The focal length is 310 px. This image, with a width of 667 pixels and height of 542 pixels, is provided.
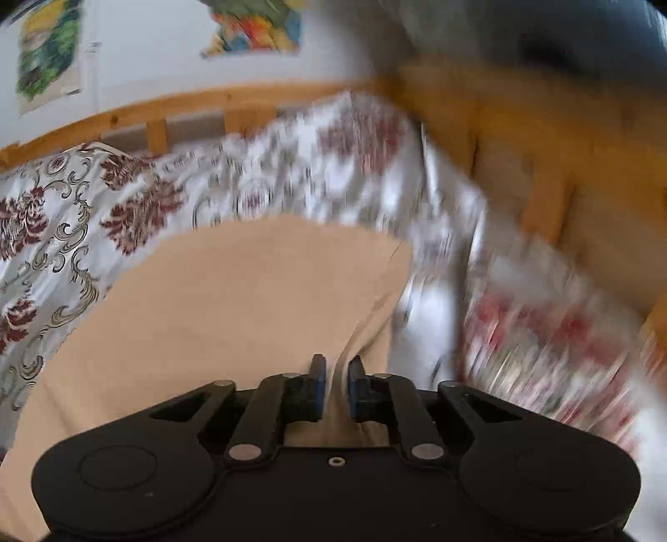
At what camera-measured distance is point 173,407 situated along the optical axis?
0.068m

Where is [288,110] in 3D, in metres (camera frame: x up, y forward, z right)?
(0.396, 0.606, -0.108)

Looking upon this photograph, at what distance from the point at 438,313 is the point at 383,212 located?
0.213m

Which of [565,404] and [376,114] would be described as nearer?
[565,404]

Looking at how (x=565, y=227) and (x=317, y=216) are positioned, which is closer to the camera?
(x=565, y=227)

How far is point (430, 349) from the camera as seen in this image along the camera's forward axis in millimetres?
188

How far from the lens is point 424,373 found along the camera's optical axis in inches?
7.12

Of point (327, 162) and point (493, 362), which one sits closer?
point (493, 362)

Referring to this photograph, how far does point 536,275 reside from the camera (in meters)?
0.232

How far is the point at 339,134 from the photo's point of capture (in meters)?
0.460

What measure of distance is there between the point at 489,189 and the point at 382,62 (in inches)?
19.14

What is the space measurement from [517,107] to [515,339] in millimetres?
305

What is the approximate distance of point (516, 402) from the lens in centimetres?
13.3

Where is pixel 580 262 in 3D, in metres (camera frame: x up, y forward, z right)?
(0.029, 0.260, 0.262)

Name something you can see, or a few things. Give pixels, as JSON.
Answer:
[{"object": "tan garment", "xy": [234, 308]}]

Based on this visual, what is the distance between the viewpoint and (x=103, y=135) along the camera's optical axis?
52.6 cm

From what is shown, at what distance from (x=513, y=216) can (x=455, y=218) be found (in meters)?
0.088

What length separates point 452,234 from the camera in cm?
31.5
